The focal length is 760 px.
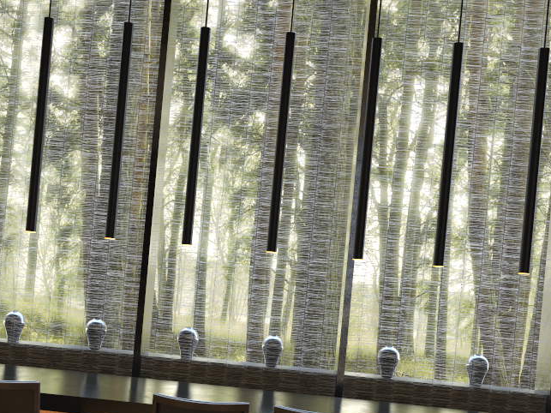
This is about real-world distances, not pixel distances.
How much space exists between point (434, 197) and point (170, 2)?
44.9ft

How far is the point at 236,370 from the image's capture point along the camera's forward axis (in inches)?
217

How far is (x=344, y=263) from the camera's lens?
5.57m

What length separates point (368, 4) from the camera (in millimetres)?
5782

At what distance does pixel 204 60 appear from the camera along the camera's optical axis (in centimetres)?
448

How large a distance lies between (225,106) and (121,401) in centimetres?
1543

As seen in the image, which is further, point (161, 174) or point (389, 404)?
point (161, 174)

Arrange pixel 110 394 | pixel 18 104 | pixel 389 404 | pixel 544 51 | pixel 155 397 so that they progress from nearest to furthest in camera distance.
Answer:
pixel 155 397 < pixel 110 394 < pixel 544 51 < pixel 389 404 < pixel 18 104

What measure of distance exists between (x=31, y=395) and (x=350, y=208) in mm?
2960

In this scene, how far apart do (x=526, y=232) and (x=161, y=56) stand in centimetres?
291

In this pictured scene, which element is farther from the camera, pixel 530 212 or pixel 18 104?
pixel 18 104

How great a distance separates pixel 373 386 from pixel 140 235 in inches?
543

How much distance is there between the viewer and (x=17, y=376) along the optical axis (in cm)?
445

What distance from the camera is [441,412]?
466 cm

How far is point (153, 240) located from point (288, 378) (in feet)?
4.69

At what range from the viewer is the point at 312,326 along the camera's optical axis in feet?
60.1

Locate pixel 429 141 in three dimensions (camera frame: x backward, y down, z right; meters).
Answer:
(-5.66, -0.46, 1.11)

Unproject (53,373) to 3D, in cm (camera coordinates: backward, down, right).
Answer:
(-476, 107, -144)

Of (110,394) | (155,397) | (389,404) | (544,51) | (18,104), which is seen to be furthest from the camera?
(18,104)

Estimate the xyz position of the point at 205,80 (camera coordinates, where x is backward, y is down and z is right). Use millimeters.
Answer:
(-4479, -720, -410)

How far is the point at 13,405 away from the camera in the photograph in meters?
3.50

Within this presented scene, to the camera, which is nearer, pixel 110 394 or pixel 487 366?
pixel 110 394

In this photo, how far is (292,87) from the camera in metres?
19.0
